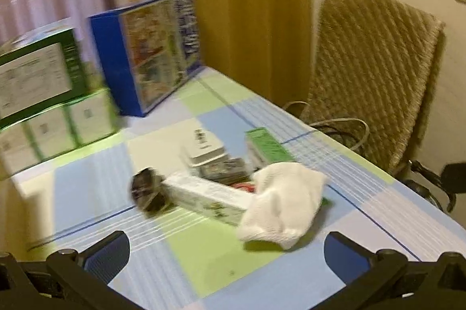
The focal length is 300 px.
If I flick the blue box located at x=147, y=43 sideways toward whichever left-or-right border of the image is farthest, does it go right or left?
right
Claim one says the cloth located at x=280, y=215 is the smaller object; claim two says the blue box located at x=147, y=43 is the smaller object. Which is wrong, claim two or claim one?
claim two
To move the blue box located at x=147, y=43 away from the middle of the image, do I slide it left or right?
left
